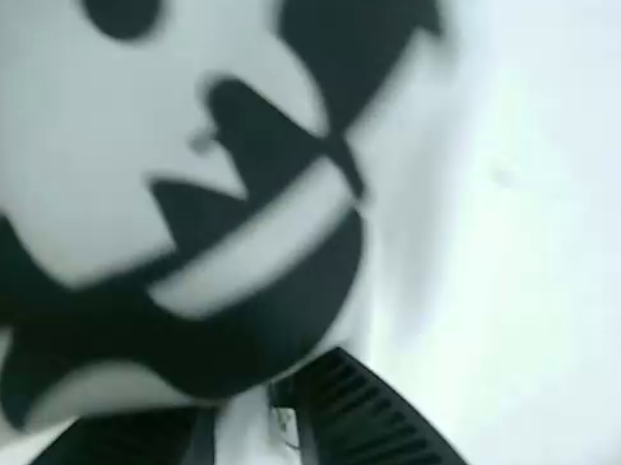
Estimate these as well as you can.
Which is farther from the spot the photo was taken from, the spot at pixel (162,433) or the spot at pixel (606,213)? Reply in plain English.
Farther: the spot at pixel (606,213)
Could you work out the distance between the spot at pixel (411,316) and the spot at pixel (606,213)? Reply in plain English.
approx 5.5 cm
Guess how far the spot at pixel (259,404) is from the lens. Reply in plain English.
It's 14.2 cm away.
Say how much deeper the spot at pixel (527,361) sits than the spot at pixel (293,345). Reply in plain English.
Roughly 2.6 cm farther from the camera.
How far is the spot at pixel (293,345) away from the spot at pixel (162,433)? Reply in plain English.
Just about 4.3 cm.
